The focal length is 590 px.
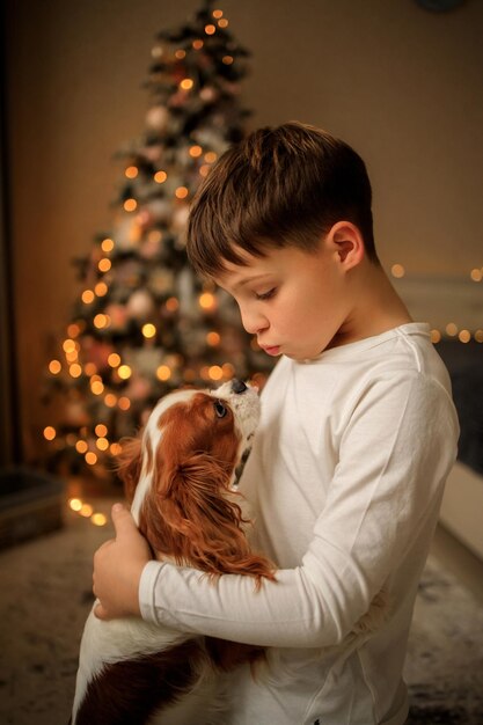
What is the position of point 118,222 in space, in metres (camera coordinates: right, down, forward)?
(-0.58, -0.66, 2.78)

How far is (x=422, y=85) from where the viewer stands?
2.48m

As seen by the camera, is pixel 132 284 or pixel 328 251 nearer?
pixel 328 251

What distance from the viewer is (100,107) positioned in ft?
10.1

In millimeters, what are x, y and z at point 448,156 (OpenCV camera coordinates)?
(794, -787, 2262)

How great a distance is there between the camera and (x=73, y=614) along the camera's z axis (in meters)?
1.92

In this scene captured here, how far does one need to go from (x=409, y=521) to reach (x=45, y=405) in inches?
116

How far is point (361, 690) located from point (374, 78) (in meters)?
2.61

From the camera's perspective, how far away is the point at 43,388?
3064mm

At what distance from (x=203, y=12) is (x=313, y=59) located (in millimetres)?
604

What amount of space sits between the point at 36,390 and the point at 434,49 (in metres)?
2.61

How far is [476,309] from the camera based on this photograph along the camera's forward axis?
338cm

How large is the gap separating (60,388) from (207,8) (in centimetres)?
185

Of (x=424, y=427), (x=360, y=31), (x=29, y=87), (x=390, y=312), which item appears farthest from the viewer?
(x=29, y=87)

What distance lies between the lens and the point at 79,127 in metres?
3.12

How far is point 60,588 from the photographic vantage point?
2.07m

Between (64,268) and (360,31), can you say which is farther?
(64,268)

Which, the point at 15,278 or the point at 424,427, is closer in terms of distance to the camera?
the point at 424,427

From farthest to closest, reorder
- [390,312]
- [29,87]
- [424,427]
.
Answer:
[29,87] > [390,312] > [424,427]

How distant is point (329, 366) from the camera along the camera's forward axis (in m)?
0.91

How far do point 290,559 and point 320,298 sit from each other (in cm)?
42

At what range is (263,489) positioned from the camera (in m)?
0.97

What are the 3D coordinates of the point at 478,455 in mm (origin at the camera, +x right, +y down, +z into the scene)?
(788, 309, 1961)
